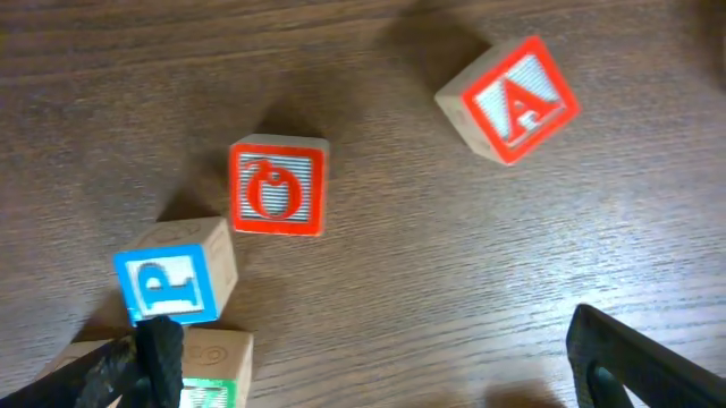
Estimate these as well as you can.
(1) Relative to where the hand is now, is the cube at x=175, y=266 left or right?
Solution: Left.
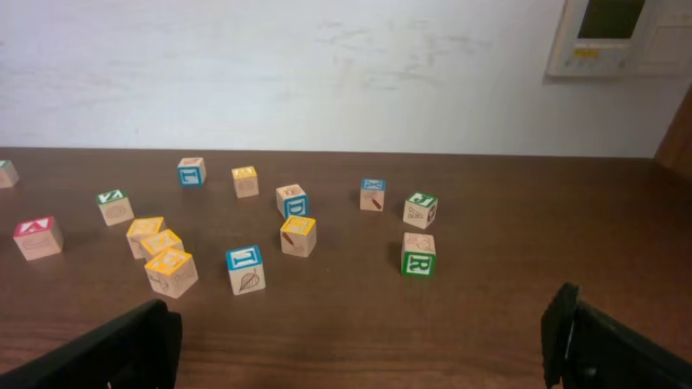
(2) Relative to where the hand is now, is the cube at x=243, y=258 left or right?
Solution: Left.
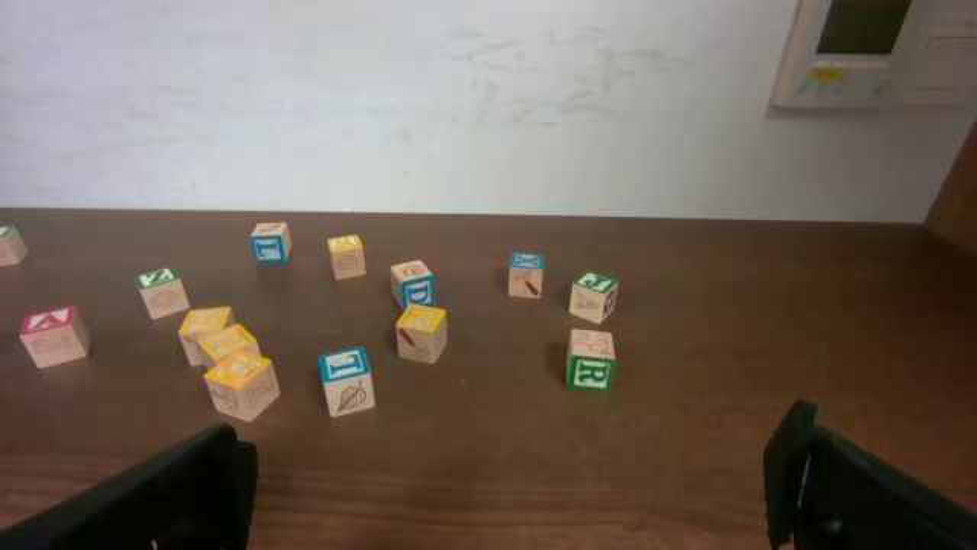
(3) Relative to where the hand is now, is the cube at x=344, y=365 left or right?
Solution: Left.
